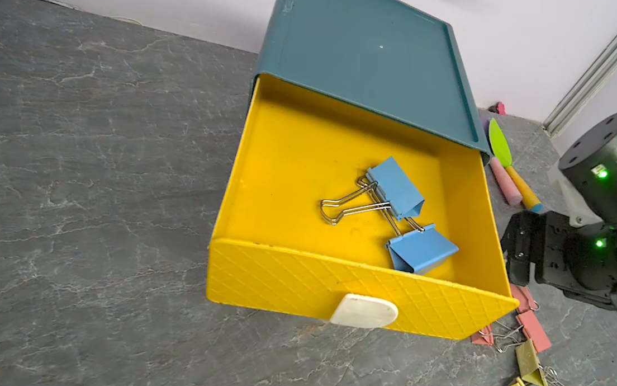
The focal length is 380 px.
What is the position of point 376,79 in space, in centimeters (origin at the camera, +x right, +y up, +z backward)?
(5.6, 8.3, -29.9)

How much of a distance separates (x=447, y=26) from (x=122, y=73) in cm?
41.5

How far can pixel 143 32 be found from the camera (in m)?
0.62

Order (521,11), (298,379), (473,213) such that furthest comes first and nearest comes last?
(521,11) → (298,379) → (473,213)

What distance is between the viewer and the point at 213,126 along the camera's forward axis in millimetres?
540

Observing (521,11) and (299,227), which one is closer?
(299,227)

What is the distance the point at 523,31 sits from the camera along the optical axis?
71.5 centimetres

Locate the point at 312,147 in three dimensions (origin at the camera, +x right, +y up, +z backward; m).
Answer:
(0.006, 0.033, -0.309)

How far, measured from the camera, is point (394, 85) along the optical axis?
302mm

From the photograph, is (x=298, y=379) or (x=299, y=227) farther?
(x=298, y=379)

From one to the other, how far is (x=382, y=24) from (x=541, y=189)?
1.703 ft

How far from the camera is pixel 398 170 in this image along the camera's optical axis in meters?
0.30

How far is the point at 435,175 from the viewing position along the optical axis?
0.32 metres

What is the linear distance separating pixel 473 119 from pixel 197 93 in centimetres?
39.9

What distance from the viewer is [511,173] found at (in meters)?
0.65

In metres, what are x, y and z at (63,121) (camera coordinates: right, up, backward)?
(-0.261, 0.071, -0.483)

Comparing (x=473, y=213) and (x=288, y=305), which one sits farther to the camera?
(x=473, y=213)

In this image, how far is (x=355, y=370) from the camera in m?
0.38

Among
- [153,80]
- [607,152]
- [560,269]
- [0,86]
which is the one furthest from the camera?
[153,80]

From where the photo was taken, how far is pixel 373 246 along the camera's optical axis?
269mm

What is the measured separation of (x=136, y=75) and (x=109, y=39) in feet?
0.23

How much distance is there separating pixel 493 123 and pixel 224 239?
2.283ft
